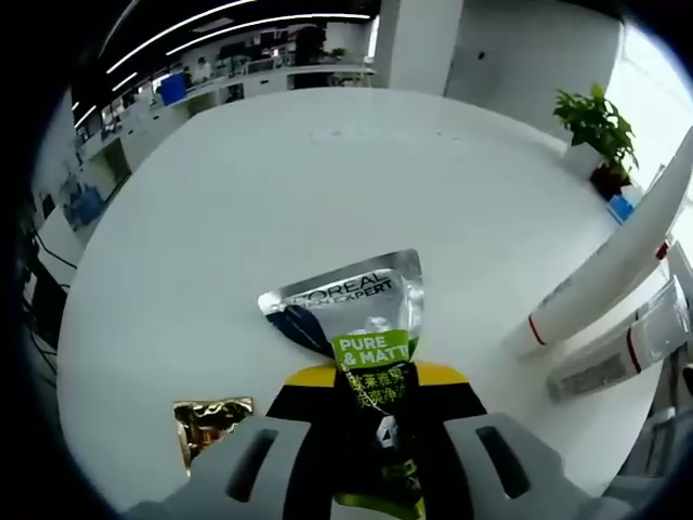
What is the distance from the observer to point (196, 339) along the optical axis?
120 millimetres

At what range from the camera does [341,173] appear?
249 mm

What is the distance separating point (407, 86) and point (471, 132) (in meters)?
2.224

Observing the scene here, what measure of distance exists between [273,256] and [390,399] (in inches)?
5.26

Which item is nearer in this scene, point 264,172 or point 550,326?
point 550,326

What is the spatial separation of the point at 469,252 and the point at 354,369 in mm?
145

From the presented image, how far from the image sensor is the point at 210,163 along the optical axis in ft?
0.862

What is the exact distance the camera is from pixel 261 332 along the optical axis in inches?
5.21

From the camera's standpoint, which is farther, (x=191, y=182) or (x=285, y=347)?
(x=191, y=182)

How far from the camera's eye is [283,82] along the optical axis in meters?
1.408

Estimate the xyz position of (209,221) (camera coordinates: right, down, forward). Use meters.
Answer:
(-0.162, -0.046, 0.188)

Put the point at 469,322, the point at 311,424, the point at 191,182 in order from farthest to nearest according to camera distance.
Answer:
the point at 191,182, the point at 469,322, the point at 311,424

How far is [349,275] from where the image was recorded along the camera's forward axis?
0.490 feet

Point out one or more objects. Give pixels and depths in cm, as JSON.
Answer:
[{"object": "white table", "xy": [271, 195], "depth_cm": 21.6}, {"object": "gold sachet", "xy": [211, 425], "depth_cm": 8.9}]

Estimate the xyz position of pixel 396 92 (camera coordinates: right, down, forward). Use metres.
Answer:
(0.102, -0.659, 0.677)

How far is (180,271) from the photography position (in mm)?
150

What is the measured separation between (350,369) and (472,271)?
0.430ft

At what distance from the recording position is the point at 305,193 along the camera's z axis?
22.1cm
